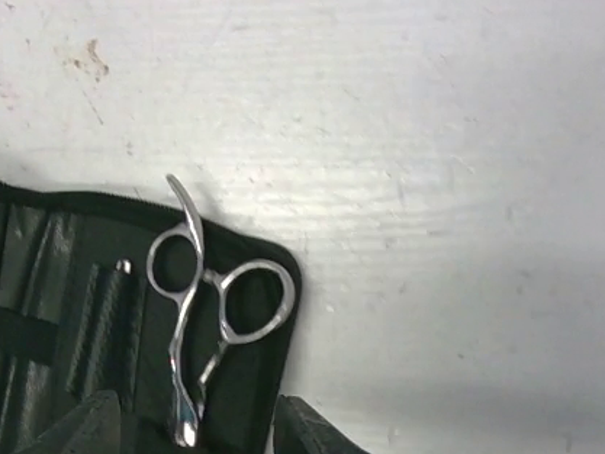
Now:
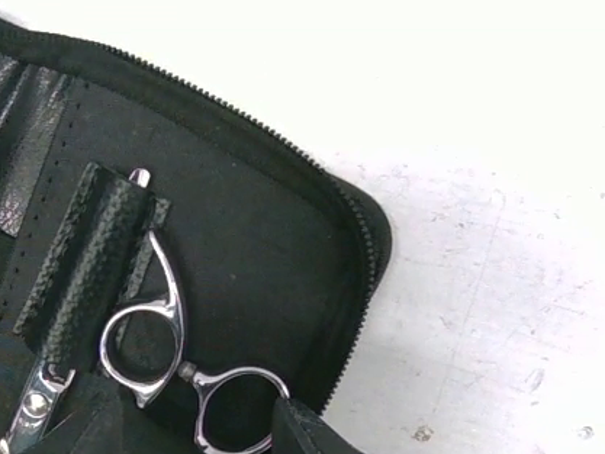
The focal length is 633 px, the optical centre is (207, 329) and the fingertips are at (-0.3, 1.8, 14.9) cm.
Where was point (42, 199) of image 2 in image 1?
[69, 294]
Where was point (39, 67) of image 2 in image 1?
[57, 212]
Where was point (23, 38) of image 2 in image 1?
[40, 198]
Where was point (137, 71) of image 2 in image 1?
[107, 204]
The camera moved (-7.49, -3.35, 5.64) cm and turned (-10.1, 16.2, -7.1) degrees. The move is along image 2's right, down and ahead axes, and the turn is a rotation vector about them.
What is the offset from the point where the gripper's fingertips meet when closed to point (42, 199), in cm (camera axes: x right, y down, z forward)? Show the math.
Same point in image 1: (69, 294)
Lens distortion: small
Without the rotation = (69, 294) rotated by (10.1, -16.2, 7.1) degrees = (-130, 137)
Shift in x = -130 - 42 = -172 px
Pixels from centre = -130 - 207 = -337 px
Depth = (focal length * move right - pixels from centre * move ahead) / shift = (633 * (-7.49) - (-337) * 5.64) / (-172) = (-4741.17 - (-1900.68)) / (-172) = -2840.49 / (-172) = 16.5 cm
Right of the camera = (x - centre x) * depth / focal length = (42 - 207) * 16.5 / 633 = -4.3 cm
Down from the camera = (y - centre y) * depth / focal length = (199 - 329) * 16.5 / 633 = -3.4 cm
Offset = (right, down, depth) - fingertips = (-4.3, -3.4, 16.5) - (-0.3, 1.8, 14.9) = (-4.0, -5.2, 1.6) cm
Would closing now pinch that exact spot? no
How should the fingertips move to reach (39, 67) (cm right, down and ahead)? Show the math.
Same point in image 1: (57, 212)
Lens distortion: small
Without the rotation = (57, 212) rotated by (10.1, -16.2, 7.1) degrees = (-140, 35)
Shift in x = -140 - 39 = -179 px
Pixels from centre = -140 - 207 = -347 px
Depth = (focal length * move right - pixels from centre * move ahead) / shift = (633 * (-7.49) - (-347) * 5.64) / (-179) = (-4741.17 - (-1957.08)) / (-179) = -2784.09 / (-179) = 15.6 cm
Right of the camera = (x - centre x) * depth / focal length = (39 - 207) * 15.6 / 633 = -4.1 cm
Down from the camera = (y - centre y) * depth / focal length = (67 - 329) * 15.6 / 633 = -6.5 cm
Offset = (right, down, depth) - fingertips = (-4.1, -6.5, 15.6) - (-0.3, 1.8, 14.9) = (-3.8, -8.3, 0.7) cm
Would closing now pinch that exact spot? no
